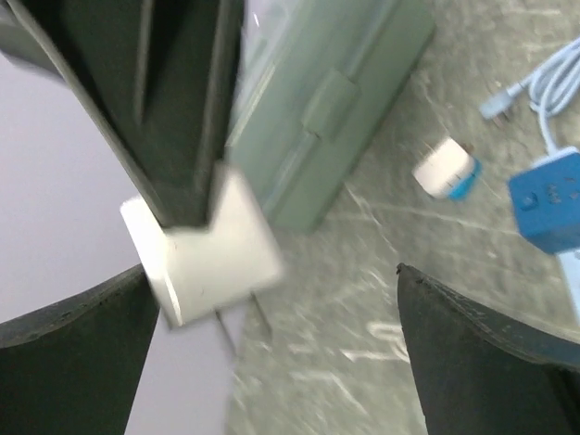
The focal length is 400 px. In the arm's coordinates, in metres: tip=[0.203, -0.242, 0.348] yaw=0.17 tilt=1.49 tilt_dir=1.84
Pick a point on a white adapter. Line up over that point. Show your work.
White adapter: at (208, 264)
Spot straight below the gripper: (279, 272)
Gap right in the image ~ 0.007 m (measured in the arm's xy plane; from this camera angle, the point appears left of the landing spot)
Gap up in the image ~ -0.009 m
Image right, in the arm's axes = (cos(yaw), sin(yaw)) = (cos(0.17), sin(0.17)) = (0.986, 0.169)
Image up, in the arm's axes = (-sin(yaw), cos(yaw)) = (-0.169, 0.986)
Move = gap right * image right + gap up * image up = 0.007 * (0.986, 0.169) + (-0.009) * (-0.169, 0.986) = (0.008, -0.008) m
New position = tip + move = (0.203, -0.242) + (0.008, -0.008) = (0.211, -0.250) m
Length of the move = sqrt(0.008**2 + (-0.008)**2) = 0.011 m
Lined up to begin with (within 0.02 m)? 0.011 < 0.02, so yes
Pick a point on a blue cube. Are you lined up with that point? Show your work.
Blue cube: at (565, 217)
Spot straight below the gripper: (279, 272)
Gap right in the image ~ 0.044 m
Gap up in the image ~ 0.109 m
Image right, in the arm's axes = (cos(yaw), sin(yaw)) = (cos(0.17), sin(0.17)) = (0.986, 0.169)
Image up, in the arm's axes = (-sin(yaw), cos(yaw)) = (-0.169, 0.986)
Move = gap right * image right + gap up * image up = 0.044 * (0.986, 0.169) + 0.109 * (-0.169, 0.986) = (0.025, 0.115) m
New position = tip + move = (0.203, -0.242) + (0.025, 0.115) = (0.228, -0.127) m
Length of the move = sqrt(0.025**2 + 0.115**2) = 0.118 m
Lined up (within 0.02 m)? 0.118 >= 0.02, so no
